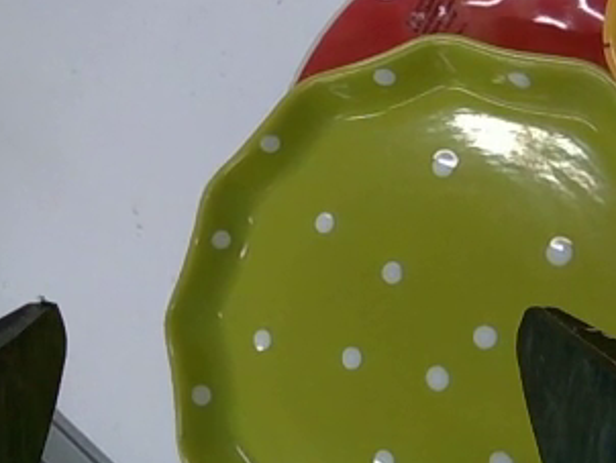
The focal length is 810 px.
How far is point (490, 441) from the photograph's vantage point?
24.1 centimetres

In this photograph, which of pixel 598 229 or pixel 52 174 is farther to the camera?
pixel 52 174

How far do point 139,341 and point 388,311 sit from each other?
0.558 ft

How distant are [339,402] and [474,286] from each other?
0.199ft

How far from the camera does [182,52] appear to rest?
371mm

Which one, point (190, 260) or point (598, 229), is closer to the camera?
point (598, 229)

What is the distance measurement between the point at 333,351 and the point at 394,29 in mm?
111

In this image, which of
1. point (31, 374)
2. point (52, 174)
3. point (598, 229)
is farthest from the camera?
point (52, 174)

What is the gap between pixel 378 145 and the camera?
269mm

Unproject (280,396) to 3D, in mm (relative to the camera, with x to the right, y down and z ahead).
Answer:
(-10, 58, 283)

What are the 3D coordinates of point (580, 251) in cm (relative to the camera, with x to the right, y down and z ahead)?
(7.8, 0.6, 23.1)

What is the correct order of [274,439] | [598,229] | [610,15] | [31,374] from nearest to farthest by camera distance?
[31,374] < [610,15] < [598,229] < [274,439]

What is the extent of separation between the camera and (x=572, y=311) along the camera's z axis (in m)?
0.232

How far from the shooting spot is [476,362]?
246mm

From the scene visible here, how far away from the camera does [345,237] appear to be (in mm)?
275

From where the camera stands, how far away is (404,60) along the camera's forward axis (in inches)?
9.96

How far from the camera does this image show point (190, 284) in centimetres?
29.6

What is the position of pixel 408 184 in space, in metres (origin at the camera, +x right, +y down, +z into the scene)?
(0.033, -0.015, 0.263)

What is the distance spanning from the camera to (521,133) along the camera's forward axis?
0.794 feet

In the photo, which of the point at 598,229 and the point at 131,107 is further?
the point at 131,107

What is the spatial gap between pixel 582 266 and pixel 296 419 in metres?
0.109

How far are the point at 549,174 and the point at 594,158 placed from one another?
1.4cm

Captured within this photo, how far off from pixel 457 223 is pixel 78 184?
0.241 m
